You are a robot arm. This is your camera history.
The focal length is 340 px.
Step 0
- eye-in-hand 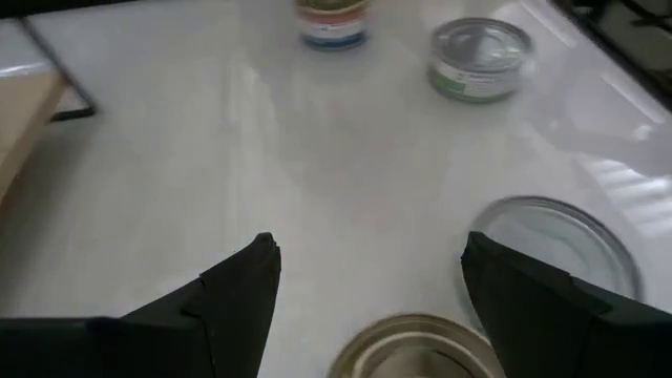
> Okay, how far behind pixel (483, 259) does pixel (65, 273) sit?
5.5 in
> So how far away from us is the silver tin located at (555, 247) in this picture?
7.2 in
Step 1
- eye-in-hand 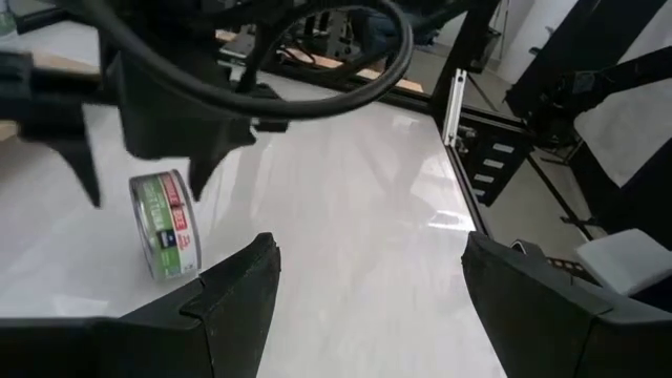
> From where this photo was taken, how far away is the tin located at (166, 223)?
9.2 in
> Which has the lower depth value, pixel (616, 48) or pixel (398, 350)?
pixel (398, 350)
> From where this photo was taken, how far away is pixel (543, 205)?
89.0 in
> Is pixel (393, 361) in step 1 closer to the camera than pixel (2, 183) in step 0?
no
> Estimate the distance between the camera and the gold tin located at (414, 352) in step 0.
5.9 in
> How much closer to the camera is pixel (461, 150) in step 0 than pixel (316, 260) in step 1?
3.0 in
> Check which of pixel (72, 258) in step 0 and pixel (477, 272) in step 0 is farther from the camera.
pixel (72, 258) in step 0
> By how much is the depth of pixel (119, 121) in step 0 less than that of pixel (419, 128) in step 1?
13.8 in
